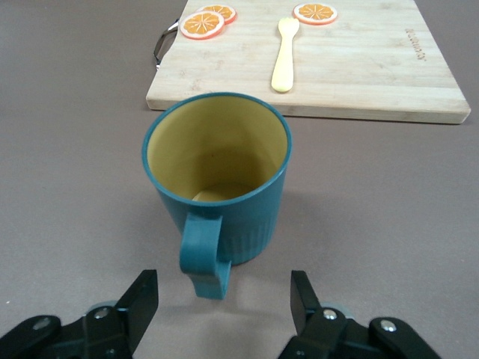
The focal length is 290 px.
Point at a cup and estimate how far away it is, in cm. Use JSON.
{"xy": [218, 180], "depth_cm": 25.0}
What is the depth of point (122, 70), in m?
0.36
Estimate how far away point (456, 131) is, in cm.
28.5
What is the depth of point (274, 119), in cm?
17.2
